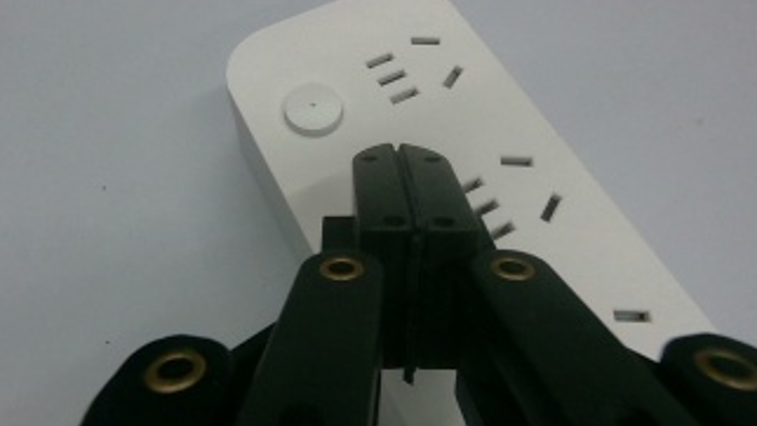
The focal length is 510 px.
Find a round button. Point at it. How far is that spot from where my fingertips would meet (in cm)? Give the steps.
Where the fingertips would meet: at (405, 223), depth ≈ 11.2 cm
Round button: at (313, 111), depth ≈ 12.4 cm
Forward = object depth - fingertip depth = 12.4 - 11.2 = 1.2 cm
Right of the fingertips ≈ -2.1 cm
Down from the fingertips ≈ -2.7 cm
Straight-line distance = sqrt(forward^2 + right^2 + down^2) = sqrt(1.2^2 + (-2.1)^2 + (-2.7)^2) = 3.6 cm
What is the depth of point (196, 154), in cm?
15.5
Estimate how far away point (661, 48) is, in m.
0.180
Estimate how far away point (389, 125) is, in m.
0.124
